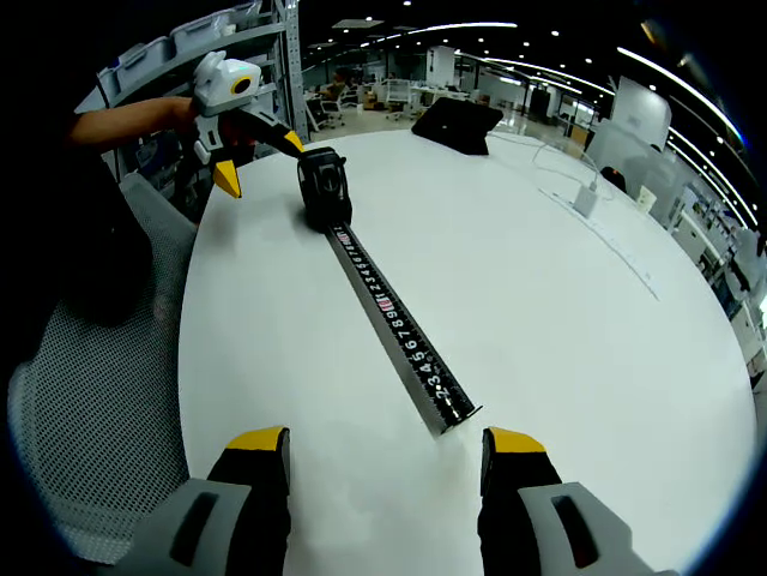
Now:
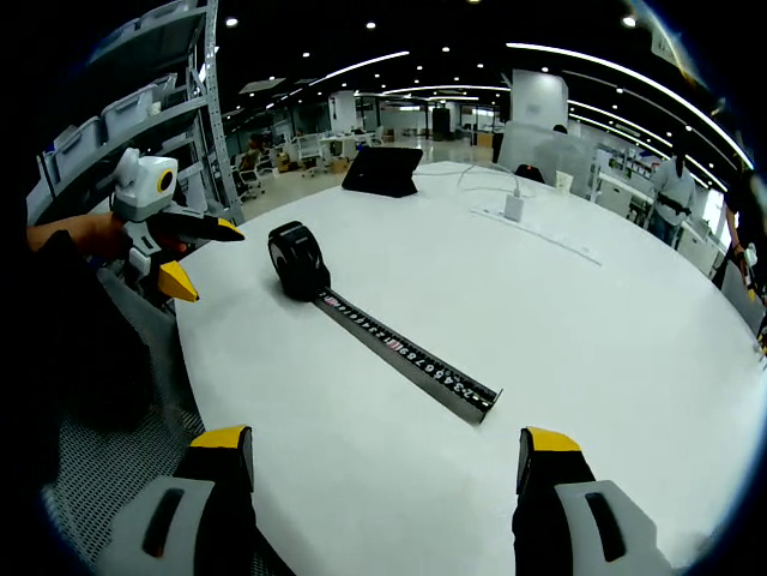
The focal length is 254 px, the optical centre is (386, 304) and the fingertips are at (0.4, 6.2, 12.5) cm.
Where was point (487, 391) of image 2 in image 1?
[464, 400]
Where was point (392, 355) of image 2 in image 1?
[377, 316]
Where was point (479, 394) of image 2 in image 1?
[455, 400]
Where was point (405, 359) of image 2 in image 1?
[388, 325]
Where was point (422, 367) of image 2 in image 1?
[402, 341]
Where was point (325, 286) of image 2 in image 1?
[344, 221]
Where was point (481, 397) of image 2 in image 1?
[454, 405]
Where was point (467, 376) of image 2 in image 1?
[450, 371]
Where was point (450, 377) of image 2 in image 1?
[429, 364]
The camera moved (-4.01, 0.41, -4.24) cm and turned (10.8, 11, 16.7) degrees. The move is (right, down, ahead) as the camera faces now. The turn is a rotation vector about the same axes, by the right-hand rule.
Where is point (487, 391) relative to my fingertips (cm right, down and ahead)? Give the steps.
In image 1: (464, 400)
Lens distortion: too large to triangulate
Depth ≈ 18.3 cm
Right of the camera ≈ 8.0 cm
Down from the camera ≈ 6.9 cm
From the fingertips = (right, down, depth) − fingertips = (8.0, 6.9, 18.3) − (0.4, 6.2, 12.5) = (7.6, 0.7, 5.8) cm
Would the fingertips close on that exact spot? no
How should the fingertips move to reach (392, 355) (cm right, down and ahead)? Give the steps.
In image 1: (377, 316)
Lens distortion: small
Corrected for the turn = (377, 316) rotated by (-10.8, -11, -16.7) degrees = (338, 375)
Disparity in x = 338 − 392 = -54 px
Pixels from centre = 338 − 386 = -48 px
Depth = (focal length × move right − pixels from centre × move ahead) / disparity = (254 × (-4.01) − (-48) × (-4.24)) / (-54) = (-1018.54 − 203.52) / (-54) = -1222.06 / (-54) = 22.6 cm
Right of the camera = (x − centre x) × depth / focal length = (392 − 386) × 22.6 / 254 = 0.5 cm
Down from the camera = (y − centre y) × depth / focal length = (355 − 304) × 22.6 / 254 = 4.5 cm
From the fingertips = (right, down, depth) − fingertips = (0.5, 4.5, 22.6) − (0.4, 6.2, 12.5) = (0.1, -1.7, 10.1) cm
Would the fingertips close on that exact spot? no
